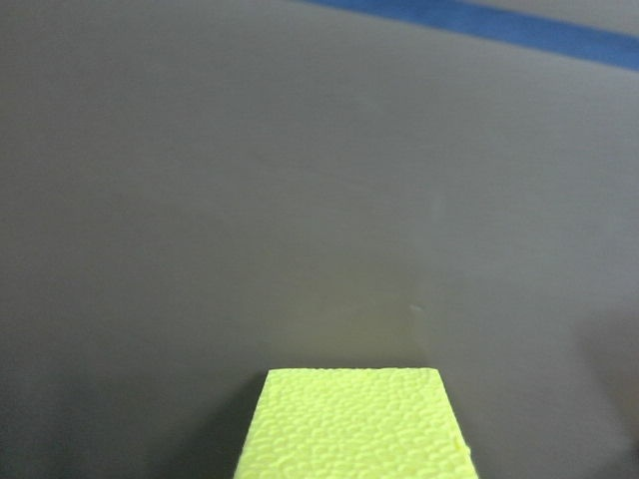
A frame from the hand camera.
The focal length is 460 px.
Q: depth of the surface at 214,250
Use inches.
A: Approximately 6.4 in.
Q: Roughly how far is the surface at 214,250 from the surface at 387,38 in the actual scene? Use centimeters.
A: About 9.1 cm.
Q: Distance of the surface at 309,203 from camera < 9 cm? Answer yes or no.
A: no
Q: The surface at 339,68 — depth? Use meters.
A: Around 0.148 m.
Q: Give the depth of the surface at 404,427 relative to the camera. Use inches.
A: It's roughly 5.0 in from the lens.
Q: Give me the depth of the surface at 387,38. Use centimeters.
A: It's 14.5 cm away.
